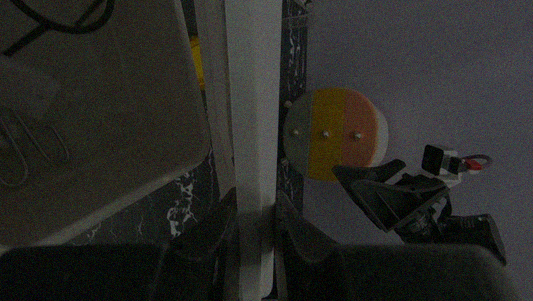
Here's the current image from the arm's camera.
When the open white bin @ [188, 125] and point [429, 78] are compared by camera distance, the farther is point [429, 78].
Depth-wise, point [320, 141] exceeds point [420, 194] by 30.8cm.
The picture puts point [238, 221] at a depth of 8.9cm.
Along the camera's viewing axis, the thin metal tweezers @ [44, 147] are 29.7cm out.
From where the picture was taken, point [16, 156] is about 27.7cm away.
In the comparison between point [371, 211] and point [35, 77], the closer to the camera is point [35, 77].
